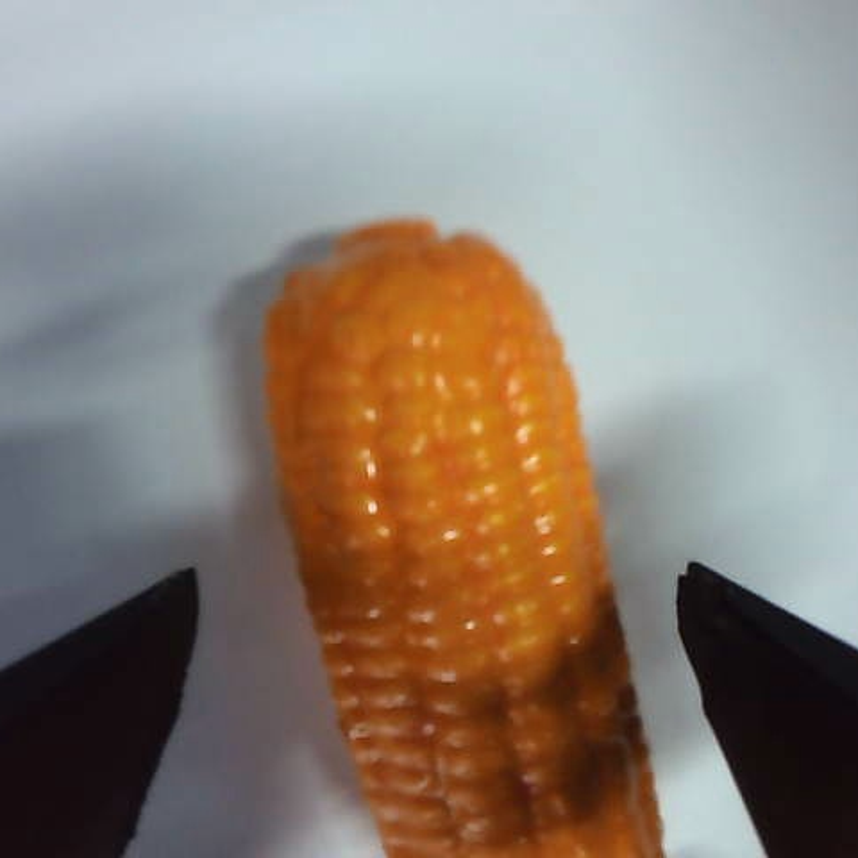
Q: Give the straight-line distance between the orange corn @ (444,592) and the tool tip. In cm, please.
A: Approx. 1.6 centimetres
